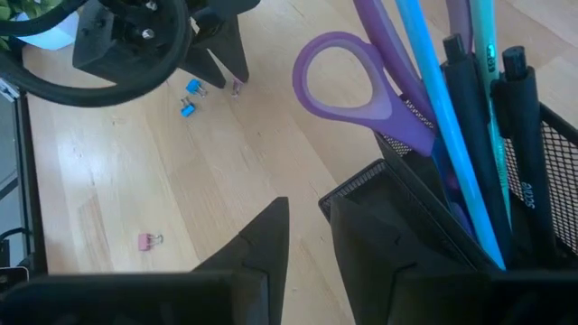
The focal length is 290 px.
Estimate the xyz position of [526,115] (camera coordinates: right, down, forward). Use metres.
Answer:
(0.089, -0.018, 0.109)

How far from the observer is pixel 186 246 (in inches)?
10.44

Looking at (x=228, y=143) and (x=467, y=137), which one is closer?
(x=467, y=137)

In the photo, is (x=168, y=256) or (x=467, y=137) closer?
(x=467, y=137)

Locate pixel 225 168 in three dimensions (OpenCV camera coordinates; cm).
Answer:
(-6.0, 0.5, 27.5)

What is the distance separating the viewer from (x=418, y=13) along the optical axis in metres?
0.102

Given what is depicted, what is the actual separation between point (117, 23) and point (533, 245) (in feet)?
0.871

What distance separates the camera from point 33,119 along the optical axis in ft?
1.386

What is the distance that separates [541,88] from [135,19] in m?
0.268

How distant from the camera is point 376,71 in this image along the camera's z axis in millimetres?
116

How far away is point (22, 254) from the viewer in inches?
13.08

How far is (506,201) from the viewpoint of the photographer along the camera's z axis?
139 mm

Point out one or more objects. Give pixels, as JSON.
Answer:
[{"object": "black mesh organizer", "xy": [452, 236]}]

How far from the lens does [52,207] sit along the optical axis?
0.351 metres

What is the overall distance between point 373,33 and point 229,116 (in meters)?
0.202

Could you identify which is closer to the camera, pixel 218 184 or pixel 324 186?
pixel 324 186

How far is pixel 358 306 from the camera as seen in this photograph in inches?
3.12

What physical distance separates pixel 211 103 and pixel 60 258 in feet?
0.796
